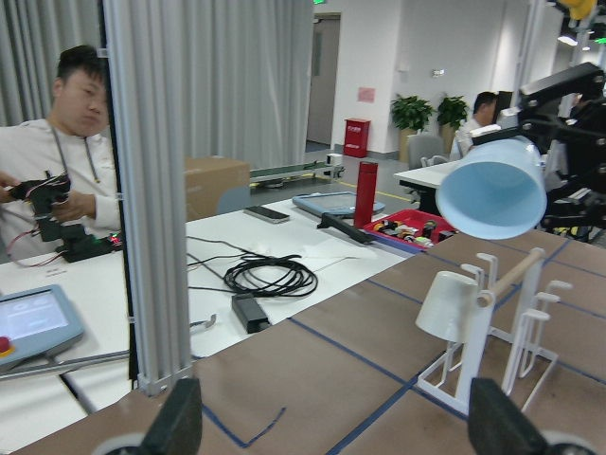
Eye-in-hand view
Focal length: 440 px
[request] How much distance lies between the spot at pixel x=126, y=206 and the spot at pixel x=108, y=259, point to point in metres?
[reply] 0.703 m
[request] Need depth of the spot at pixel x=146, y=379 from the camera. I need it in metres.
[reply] 0.555 m
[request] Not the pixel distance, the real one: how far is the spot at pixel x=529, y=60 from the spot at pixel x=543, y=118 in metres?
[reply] 1.051 m
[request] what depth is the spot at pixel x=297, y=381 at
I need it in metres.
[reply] 0.622 m
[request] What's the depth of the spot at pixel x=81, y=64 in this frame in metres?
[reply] 1.348 m
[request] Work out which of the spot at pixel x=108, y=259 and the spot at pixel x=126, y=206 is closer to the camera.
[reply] the spot at pixel x=126, y=206
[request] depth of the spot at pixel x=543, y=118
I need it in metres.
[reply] 0.374 m
